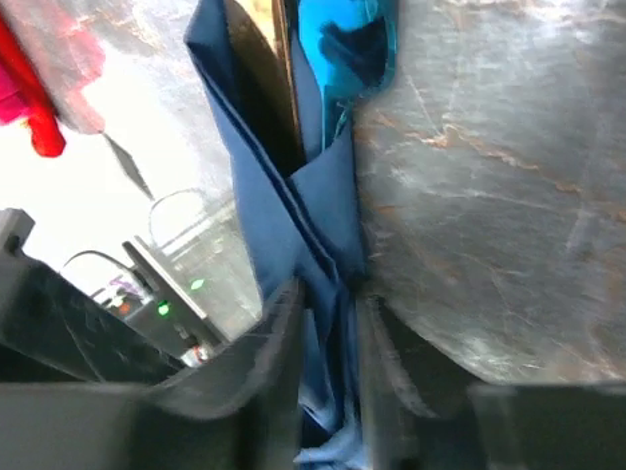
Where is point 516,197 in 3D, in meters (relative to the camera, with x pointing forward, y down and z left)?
(0.082, -0.006, -0.033)

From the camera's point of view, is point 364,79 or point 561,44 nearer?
point 561,44

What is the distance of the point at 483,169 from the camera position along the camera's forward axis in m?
0.084

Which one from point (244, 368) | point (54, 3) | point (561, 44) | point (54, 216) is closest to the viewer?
point (561, 44)

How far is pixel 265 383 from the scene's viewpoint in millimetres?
78

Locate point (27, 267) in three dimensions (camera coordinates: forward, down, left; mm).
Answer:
(126, 7, 67)

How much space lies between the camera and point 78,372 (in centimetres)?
13.3

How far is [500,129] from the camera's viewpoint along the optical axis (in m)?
0.076

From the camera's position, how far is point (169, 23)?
144mm

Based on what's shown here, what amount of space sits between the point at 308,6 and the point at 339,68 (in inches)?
0.45

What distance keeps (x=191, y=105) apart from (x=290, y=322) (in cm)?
9.1

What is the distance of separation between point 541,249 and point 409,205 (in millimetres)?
30

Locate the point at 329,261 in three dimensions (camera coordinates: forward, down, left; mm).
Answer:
(133, 7, -4)

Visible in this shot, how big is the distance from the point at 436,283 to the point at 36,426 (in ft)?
0.314

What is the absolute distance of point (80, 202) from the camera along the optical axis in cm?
68.0

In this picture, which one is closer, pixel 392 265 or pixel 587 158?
pixel 587 158

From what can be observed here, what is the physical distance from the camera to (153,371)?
15.0cm

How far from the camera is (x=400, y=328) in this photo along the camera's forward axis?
0.105 m

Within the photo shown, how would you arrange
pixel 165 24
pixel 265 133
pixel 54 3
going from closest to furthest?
1. pixel 265 133
2. pixel 165 24
3. pixel 54 3

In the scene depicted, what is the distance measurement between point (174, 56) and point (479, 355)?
0.120 m

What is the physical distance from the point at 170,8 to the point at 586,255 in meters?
0.118

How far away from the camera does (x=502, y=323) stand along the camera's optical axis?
0.108 metres

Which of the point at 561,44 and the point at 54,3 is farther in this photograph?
the point at 54,3
